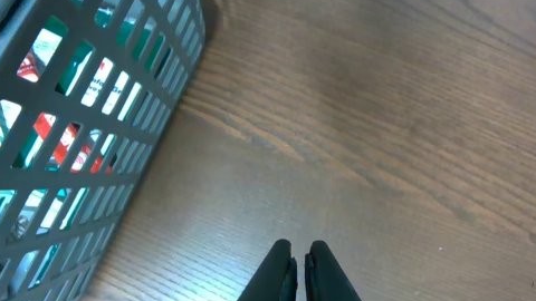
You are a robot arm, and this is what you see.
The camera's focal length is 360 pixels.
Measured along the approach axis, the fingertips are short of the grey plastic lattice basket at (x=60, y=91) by 8.2 cm.
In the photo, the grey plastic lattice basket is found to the left of the gripper.
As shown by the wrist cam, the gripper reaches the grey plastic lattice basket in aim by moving up.
